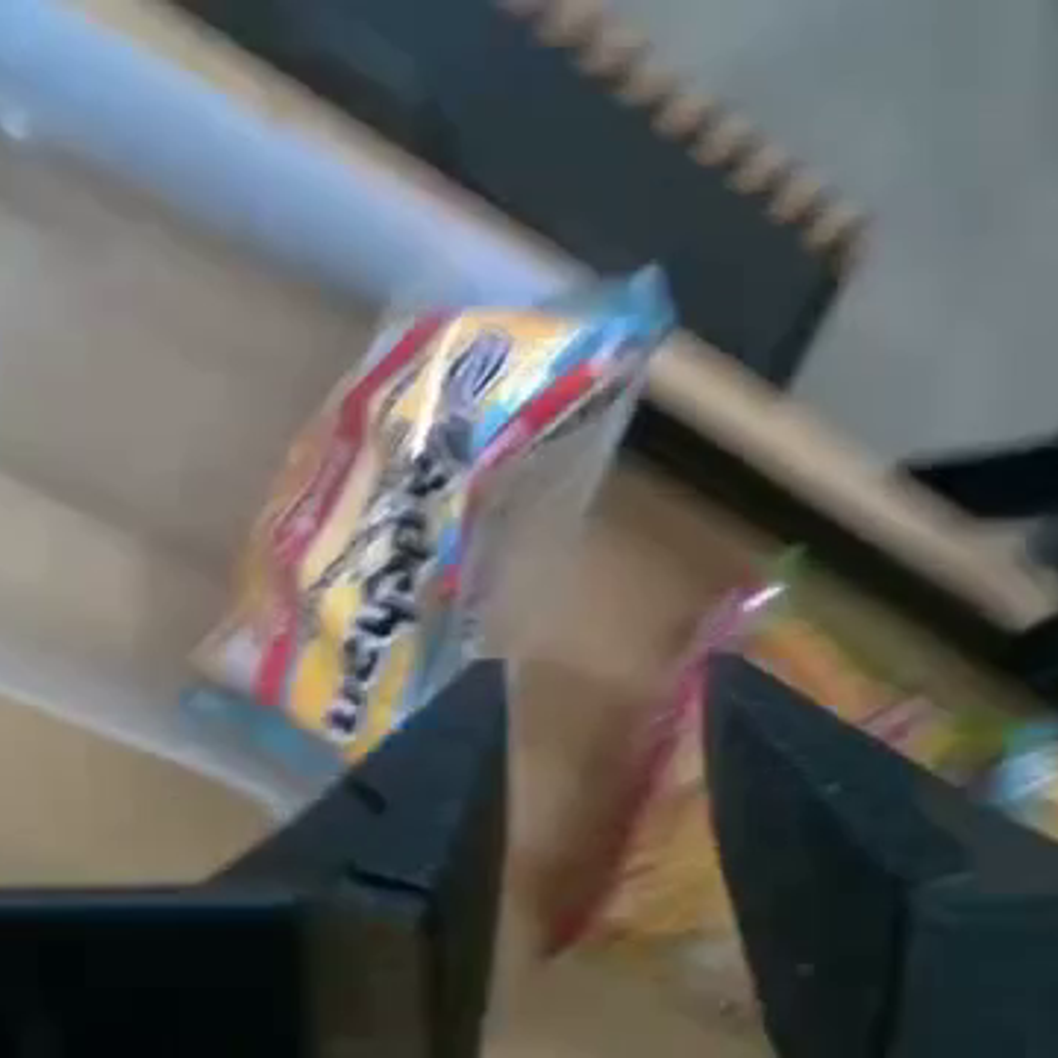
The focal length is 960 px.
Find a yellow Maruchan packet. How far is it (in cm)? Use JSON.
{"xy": [486, 398], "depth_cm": 19.9}
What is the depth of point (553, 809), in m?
0.302
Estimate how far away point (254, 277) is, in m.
0.282
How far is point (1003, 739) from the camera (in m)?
0.339
